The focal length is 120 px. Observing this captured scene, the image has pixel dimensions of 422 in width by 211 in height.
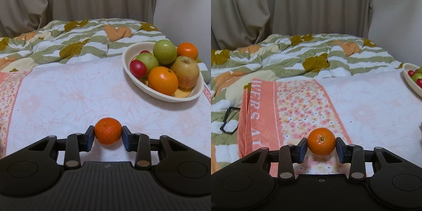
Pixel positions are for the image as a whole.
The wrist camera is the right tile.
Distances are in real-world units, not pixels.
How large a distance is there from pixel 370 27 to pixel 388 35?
286 millimetres

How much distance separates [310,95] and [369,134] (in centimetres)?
14.2

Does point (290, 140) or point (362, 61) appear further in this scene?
point (362, 61)

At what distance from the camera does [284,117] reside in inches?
8.78

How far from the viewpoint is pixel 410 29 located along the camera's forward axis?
2.114 ft

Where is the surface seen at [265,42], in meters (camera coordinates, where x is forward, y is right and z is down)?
(0.902, -0.453, -0.557)

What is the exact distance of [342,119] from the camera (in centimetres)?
22.2

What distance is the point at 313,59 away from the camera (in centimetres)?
67.7

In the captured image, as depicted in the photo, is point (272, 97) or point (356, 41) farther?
point (356, 41)

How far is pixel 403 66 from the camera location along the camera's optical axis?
0.32 m

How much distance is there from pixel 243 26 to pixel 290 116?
115.3 cm

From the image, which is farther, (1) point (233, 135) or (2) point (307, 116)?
(1) point (233, 135)

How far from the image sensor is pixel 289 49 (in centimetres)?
84.1

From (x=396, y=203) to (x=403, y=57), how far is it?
1.23 metres

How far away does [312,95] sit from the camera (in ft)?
0.86

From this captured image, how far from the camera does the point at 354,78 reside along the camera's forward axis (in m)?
0.31

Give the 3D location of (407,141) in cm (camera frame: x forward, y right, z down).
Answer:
(18.5, 18.3, 7.1)
